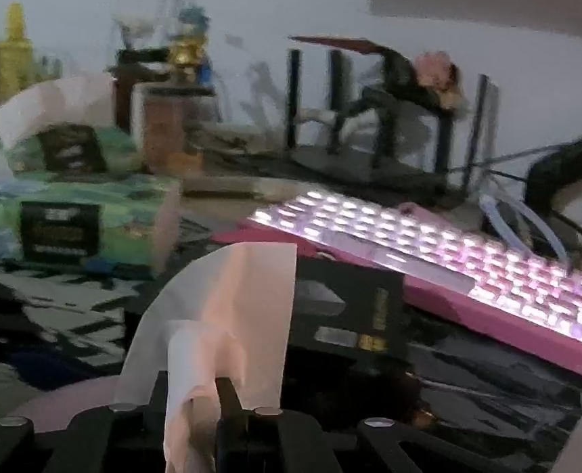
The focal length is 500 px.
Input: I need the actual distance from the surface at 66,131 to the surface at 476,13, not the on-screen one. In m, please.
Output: 0.503 meters
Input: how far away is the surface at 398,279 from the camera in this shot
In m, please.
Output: 0.283 meters
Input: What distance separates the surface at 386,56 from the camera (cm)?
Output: 63.5 centimeters
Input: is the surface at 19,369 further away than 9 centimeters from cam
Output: yes
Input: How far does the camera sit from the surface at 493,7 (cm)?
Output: 55.1 centimeters
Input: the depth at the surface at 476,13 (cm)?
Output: 56.9 centimeters
